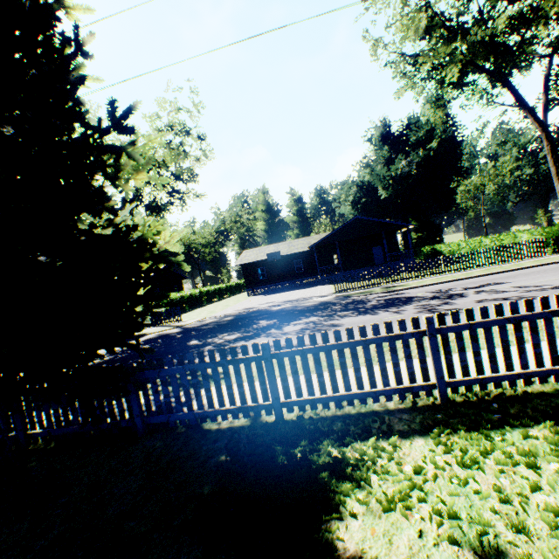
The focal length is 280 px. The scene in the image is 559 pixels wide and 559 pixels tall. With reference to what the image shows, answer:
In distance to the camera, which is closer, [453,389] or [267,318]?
[453,389]

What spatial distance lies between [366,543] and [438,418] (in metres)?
2.05

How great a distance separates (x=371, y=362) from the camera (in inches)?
170

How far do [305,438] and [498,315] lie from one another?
3.24 meters

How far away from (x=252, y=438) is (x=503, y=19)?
2900 cm

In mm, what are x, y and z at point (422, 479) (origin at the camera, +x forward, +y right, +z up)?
(2785, 1423, -1997)

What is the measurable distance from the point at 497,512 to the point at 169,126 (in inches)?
1147

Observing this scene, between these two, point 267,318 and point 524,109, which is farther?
point 524,109

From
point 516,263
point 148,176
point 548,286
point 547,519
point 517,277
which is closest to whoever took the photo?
point 547,519

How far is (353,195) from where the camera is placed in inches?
1813

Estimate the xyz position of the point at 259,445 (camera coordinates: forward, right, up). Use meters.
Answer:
(3.92, -0.28, -2.32)

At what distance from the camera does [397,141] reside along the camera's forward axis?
4162 centimetres

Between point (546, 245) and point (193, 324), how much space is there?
2350 centimetres

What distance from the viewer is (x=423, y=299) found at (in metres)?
12.1

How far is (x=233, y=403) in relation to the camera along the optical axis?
4.70 metres

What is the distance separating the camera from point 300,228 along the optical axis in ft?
240

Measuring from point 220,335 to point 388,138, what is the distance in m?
42.6

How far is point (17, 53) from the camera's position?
4.90 meters

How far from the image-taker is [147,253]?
5191 mm

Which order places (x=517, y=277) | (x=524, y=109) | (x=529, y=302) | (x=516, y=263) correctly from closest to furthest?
(x=529, y=302)
(x=517, y=277)
(x=516, y=263)
(x=524, y=109)

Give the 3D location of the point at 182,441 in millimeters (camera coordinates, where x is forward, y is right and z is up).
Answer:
(4473, -1544, -2593)

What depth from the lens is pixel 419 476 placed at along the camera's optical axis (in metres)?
2.88
